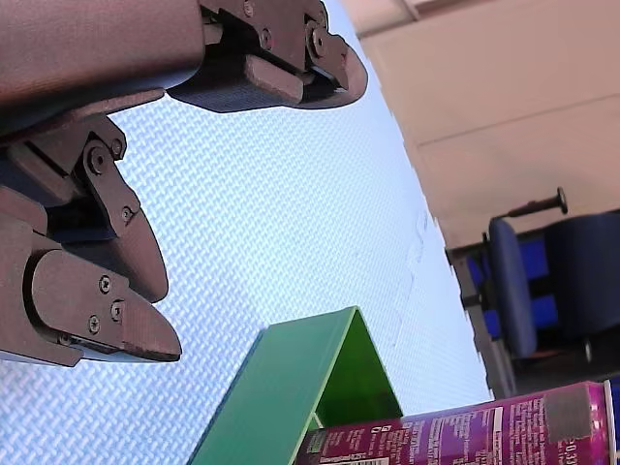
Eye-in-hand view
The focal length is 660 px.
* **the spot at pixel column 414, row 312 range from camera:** 19.1 inches
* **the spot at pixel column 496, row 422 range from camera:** 9.2 inches
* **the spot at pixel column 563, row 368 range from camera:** 108.8 inches
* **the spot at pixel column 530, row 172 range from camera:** 90.2 inches
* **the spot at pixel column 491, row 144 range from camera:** 90.4 inches
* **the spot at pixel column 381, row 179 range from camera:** 19.2 inches
